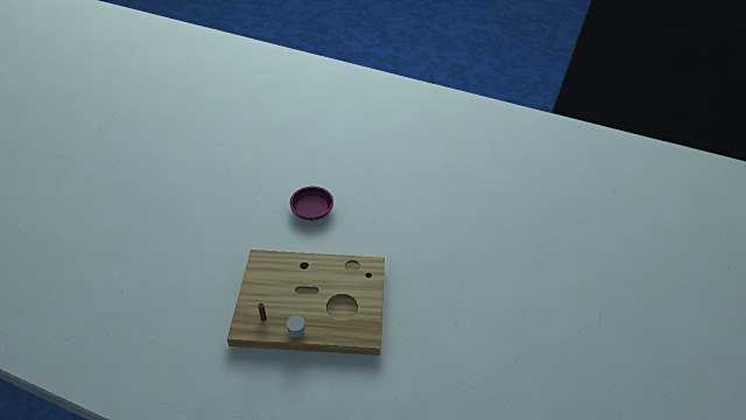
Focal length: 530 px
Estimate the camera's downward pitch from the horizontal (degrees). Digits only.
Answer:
47
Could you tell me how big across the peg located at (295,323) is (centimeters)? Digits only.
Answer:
1.7
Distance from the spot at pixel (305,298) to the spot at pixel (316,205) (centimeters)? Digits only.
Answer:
14.2
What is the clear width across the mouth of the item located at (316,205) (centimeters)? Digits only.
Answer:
4.8
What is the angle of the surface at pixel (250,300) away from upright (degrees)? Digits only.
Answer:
90
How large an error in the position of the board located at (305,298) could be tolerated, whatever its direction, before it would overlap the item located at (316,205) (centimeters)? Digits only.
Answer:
5.3
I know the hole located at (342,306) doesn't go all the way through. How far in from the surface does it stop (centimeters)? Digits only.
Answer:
0.6
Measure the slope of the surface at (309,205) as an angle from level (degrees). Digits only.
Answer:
0
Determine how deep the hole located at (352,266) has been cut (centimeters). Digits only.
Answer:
0.3
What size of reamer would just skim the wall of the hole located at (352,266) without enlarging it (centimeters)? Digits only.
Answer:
1.6
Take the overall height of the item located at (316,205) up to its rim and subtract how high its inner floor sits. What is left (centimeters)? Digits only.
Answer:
1.0
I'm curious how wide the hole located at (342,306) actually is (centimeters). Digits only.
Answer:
3.3
